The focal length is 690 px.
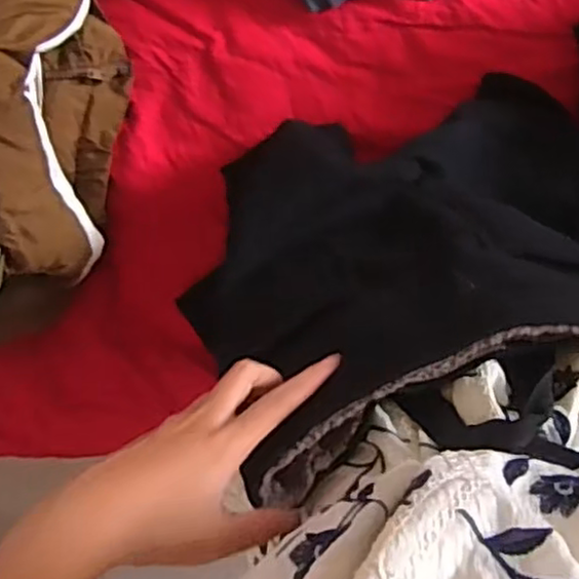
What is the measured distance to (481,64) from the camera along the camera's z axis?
0.684m

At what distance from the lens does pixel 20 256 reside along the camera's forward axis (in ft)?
2.149

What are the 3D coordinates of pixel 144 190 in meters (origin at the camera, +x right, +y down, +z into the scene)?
(-0.158, -0.114, 0.777)

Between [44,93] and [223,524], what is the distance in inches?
21.01

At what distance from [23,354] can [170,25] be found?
0.401 metres

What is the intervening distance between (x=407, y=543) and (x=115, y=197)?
2.073ft

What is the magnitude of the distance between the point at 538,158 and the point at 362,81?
0.727 ft

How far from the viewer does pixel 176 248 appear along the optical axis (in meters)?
0.800

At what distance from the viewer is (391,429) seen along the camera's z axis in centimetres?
37.4

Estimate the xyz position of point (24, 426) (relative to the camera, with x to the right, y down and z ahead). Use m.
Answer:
(-0.299, 0.150, 0.858)

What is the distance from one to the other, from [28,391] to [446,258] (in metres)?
0.582

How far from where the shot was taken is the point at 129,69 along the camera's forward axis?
75.1 centimetres

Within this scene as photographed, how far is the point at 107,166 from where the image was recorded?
75.0cm

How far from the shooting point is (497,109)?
1.978 feet

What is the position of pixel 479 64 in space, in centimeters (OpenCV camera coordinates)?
(20.2, -24.0, 68.4)

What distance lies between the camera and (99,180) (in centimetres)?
75.7

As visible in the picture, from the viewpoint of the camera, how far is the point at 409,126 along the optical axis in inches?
28.25

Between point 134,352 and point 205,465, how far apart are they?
1.565 feet
